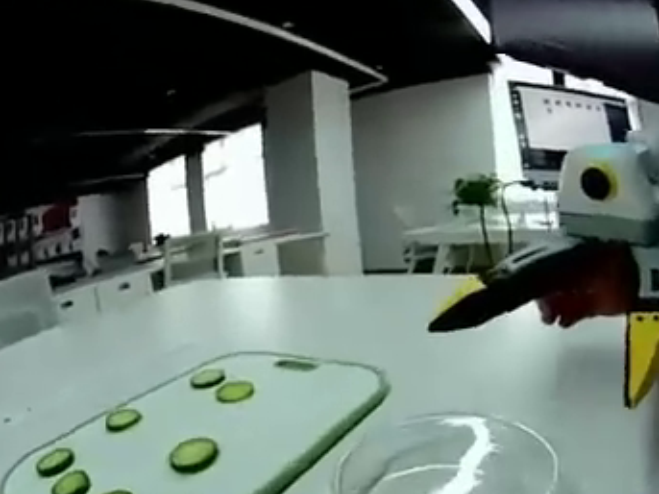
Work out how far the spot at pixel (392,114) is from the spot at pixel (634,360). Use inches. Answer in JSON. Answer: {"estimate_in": 209.7}
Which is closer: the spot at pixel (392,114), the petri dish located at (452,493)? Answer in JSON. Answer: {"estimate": "petri dish located at (452,493)"}
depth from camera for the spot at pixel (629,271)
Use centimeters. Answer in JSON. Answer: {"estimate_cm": 22.6}
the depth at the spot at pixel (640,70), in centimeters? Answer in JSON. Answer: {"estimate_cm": 74.0}
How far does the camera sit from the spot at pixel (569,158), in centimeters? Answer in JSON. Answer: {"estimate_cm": 23.8}
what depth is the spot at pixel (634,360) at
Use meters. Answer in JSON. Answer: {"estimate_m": 0.153}
